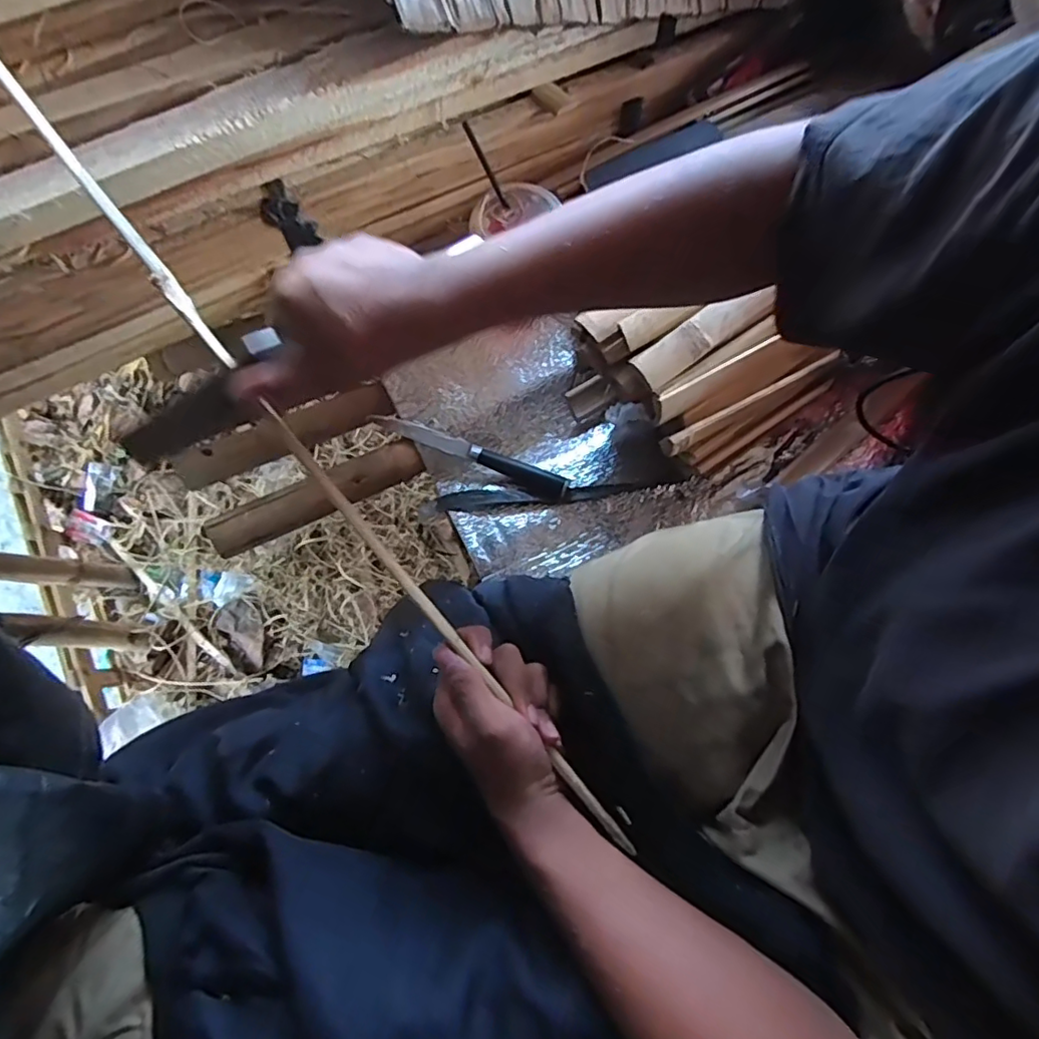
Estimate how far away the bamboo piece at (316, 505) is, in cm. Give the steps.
Opposite edges: (210, 541), (420, 454)
Actual span parallel to the image plane ≈ 24.2 cm
Span in pixels = √((420 − 210)² + (541 − 454)²) = 227 px
Focal length ≈ 590 px
Distance = focal length × actual span ÷ span in pixels = 590 × 24.2 ÷ 227 = 62.9 cm
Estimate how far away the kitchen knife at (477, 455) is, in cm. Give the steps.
Opposite edges: (376, 422), (567, 493)
Actual span parallel to the image plane ≈ 21.6 cm
Span in pixels = √((567 − 376)² + (493 − 422)²) = 204 px
Distance = focal length × actual span ÷ span in pixels = 590 × 21.6 ÷ 204 = 62.5 cm
